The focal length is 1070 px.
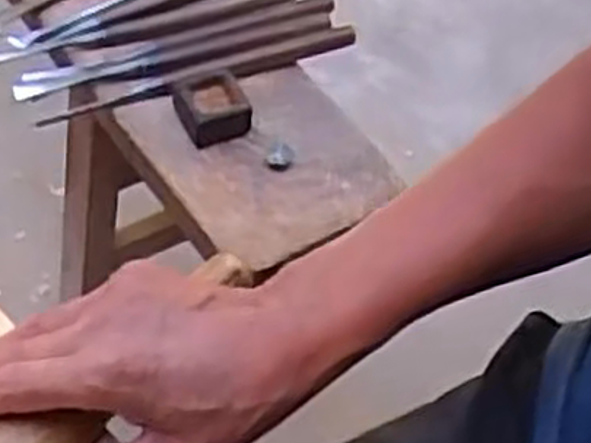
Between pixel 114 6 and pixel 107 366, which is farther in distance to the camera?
pixel 114 6

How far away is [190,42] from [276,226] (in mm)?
178

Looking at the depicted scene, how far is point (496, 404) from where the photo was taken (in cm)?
55.1

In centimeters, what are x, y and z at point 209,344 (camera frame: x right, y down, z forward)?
(-3.8, 5.5, 47.7)

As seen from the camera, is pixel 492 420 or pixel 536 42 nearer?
pixel 492 420

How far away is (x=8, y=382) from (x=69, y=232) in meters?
0.532

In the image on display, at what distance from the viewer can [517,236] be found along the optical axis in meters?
0.507

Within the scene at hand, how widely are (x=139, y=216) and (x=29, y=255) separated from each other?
288mm

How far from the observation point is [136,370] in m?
0.463

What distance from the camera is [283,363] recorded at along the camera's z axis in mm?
488

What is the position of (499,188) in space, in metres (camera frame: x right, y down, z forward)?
(0.094, -0.015, 0.496)

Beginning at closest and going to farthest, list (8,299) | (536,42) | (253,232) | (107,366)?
(107,366)
(253,232)
(8,299)
(536,42)

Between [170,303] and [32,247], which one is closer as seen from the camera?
[170,303]

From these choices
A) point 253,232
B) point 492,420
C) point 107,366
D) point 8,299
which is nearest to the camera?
point 107,366

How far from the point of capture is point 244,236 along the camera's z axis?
74.2 centimetres

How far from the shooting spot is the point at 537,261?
53.1 centimetres

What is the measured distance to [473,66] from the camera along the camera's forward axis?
63.49 inches

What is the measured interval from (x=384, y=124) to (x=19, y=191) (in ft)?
1.632

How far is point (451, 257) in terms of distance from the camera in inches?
19.67

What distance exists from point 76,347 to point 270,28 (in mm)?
443

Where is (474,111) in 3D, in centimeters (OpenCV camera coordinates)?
(26.4, -16.2, 157.7)

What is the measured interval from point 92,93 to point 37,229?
0.548m

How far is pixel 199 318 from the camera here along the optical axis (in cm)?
48.5
